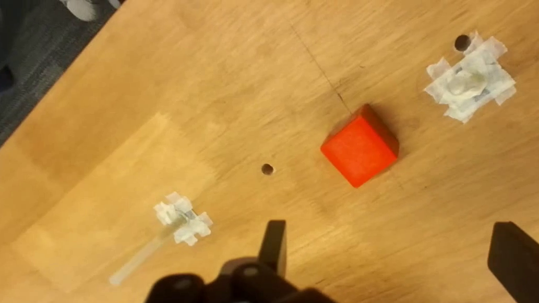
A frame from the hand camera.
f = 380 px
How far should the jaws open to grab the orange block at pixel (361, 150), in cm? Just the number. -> 4.2
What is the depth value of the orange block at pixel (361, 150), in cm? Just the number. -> 24.3
